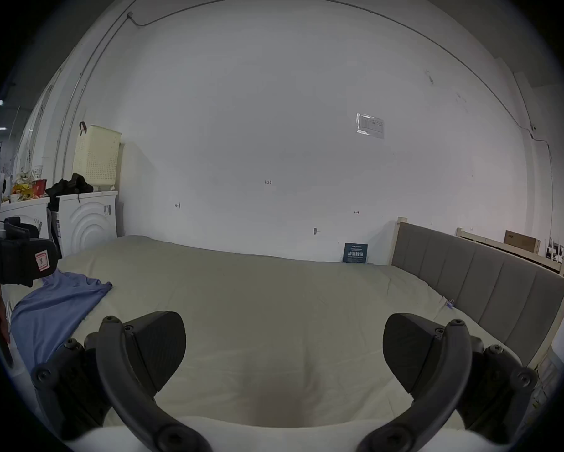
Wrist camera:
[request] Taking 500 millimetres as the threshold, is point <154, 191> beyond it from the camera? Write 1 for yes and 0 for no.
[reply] 1
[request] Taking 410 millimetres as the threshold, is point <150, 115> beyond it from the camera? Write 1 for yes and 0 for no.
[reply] 1
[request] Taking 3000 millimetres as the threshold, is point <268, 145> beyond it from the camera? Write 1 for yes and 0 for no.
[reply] 0
